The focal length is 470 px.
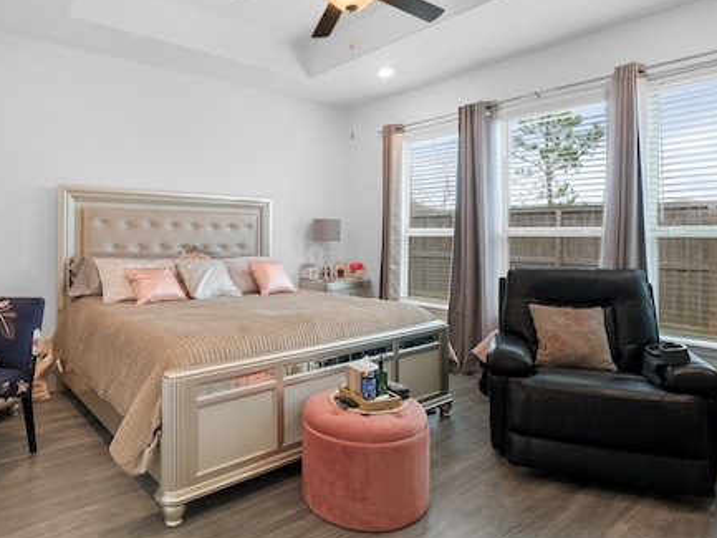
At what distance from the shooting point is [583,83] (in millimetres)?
3684

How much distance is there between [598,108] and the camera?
3735 millimetres

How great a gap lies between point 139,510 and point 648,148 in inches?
150

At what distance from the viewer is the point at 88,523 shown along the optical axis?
1.94 m

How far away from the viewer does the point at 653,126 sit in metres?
3.46

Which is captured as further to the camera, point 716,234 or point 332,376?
point 716,234

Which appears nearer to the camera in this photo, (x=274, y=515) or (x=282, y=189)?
(x=274, y=515)

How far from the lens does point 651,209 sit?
3.51 meters

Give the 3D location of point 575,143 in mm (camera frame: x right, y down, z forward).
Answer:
(1693, -1010, 3873)

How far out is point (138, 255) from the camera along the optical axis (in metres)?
3.75

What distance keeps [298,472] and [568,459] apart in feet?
4.35

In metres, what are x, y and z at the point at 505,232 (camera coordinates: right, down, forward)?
(1.27, -0.33, 4.28)

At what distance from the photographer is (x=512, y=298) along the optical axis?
311 cm

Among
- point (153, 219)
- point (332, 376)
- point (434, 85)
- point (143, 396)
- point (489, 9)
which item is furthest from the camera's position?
point (434, 85)

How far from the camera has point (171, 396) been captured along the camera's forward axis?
1920 millimetres

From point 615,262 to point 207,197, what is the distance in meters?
3.31

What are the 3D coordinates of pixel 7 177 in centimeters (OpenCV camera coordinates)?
(-264, -68, 322)

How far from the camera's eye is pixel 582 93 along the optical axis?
3738mm

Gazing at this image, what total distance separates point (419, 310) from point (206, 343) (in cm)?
160

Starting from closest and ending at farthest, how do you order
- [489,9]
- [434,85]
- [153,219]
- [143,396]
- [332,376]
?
[143,396]
[332,376]
[489,9]
[153,219]
[434,85]

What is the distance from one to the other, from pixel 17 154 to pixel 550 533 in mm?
4045

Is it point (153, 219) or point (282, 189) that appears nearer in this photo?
point (153, 219)

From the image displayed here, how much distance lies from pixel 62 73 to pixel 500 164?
375 cm
